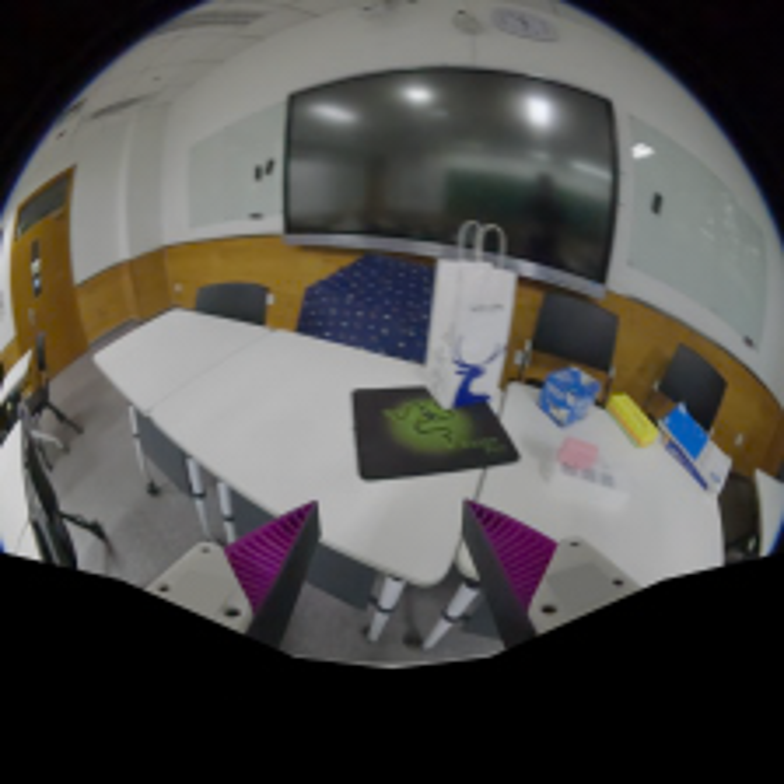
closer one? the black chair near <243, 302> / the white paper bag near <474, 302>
white paper bag

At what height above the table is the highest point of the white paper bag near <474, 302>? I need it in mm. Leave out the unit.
286

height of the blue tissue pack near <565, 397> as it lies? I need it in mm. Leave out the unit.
95

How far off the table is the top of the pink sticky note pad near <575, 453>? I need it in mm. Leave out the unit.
86

